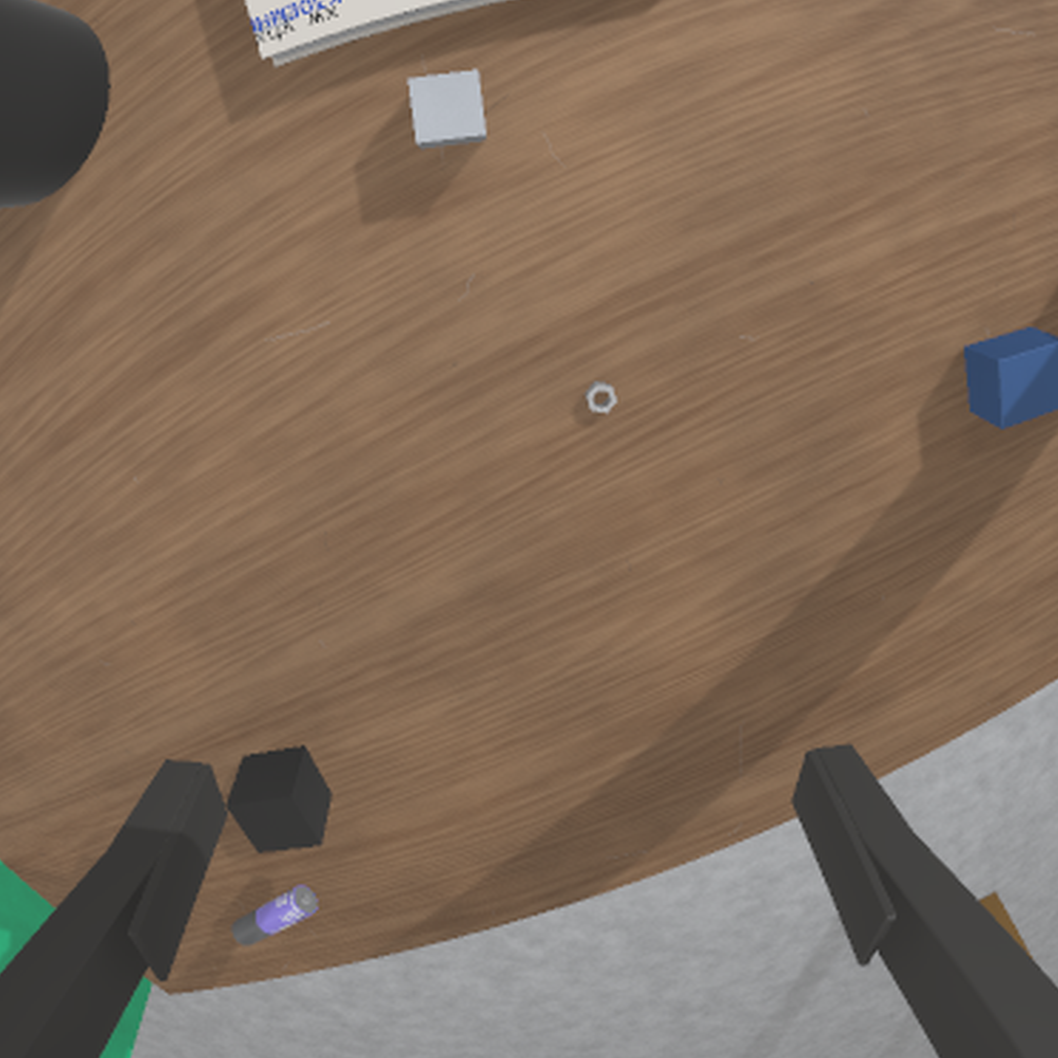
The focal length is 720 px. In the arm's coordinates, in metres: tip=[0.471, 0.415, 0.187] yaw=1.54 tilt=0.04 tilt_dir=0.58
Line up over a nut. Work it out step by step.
Nut: pixel (607, 405)
Going straight down, the gripper lands at: (489, 433)
Error right in the image ≈ 0.042 m
Error up in the image ≈ 0.011 m
Image right, in the arm's axes = (cos(yaw), sin(yaw)) = (cos(1.54), sin(1.54)) = (0.031, 1.000)
Image up, in the arm's axes = (-sin(yaw), cos(yaw)) = (-1.000, 0.031)
Move = error right * image right + error up * image up = 0.042 * (0.031, 1.000) + 0.011 * (-1.000, 0.031) = (-0.010, 0.042) m
Target = tip + move = (0.471, 0.415) + (-0.010, 0.042) = (0.461, 0.457) m
Length of the move = sqrt((-0.010)^2 + 0.042^2) = 0.043 m
Lined up already (within 0.02 m)? 0.043 >= 0.02, so no
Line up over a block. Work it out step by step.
Block: pixel (447, 109)
Going straight down, the gripper lands at: (489, 433)
Error right in the image ≈ -0.009 m
Error up in the image ≈ 0.112 m
Image right, in the arm's axes = (cos(yaw), sin(yaw)) = (cos(1.54), sin(1.54)) = (0.031, 1.000)
Image up, in the arm's axes = (-sin(yaw), cos(yaw)) = (-1.000, 0.031)
Move = error right * image right + error up * image up = -0.009 * (0.031, 1.000) + 0.112 * (-1.000, 0.031) = (-0.112, -0.006) m
Target = tip + move = (0.471, 0.415) + (-0.112, -0.006) = (0.359, 0.409) m
Length of the move = sqrt((-0.112)^2 + (-0.006)^2) = 0.112 m
Lined up already (within 0.02 m)? 0.112 >= 0.02, so no
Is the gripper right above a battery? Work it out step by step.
Battery: pixel (274, 917)
Going straight down, the gripper lands at: (489, 433)
Error right in the image ≈ -0.132 m
Error up in the image ≈ -0.271 m
Image right, in the arm's axes = (cos(yaw), sin(yaw)) = (cos(1.54), sin(1.54)) = (0.031, 1.000)
Image up, in the arm's axes = (-sin(yaw), cos(yaw)) = (-1.000, 0.031)
Move = error right * image right + error up * image up = -0.132 * (0.031, 1.000) + (-0.271) * (-1.000, 0.031) = (0.267, -0.140) m
Target = tip + move = (0.471, 0.415) + (0.267, -0.140) = (0.738, 0.275) m
Length of the move = sqrt(0.267^2 + (-0.140)^2) = 0.301 m
Lined up (within 0.02 m)? 0.301 >= 0.02, so no
